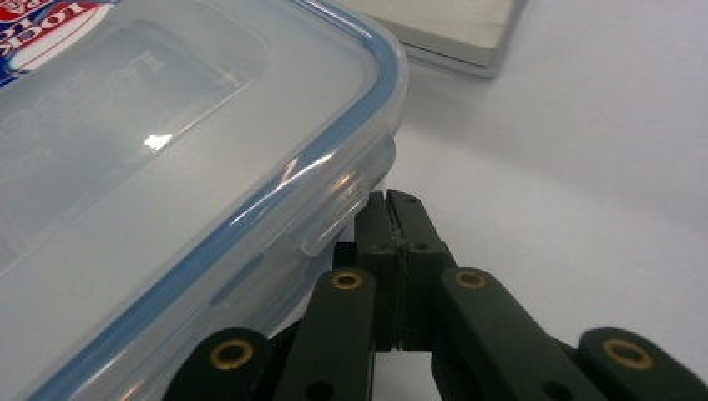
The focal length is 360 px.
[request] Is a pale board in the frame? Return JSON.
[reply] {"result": true}
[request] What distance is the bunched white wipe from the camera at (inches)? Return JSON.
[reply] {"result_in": null}
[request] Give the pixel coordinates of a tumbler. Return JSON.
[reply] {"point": null}
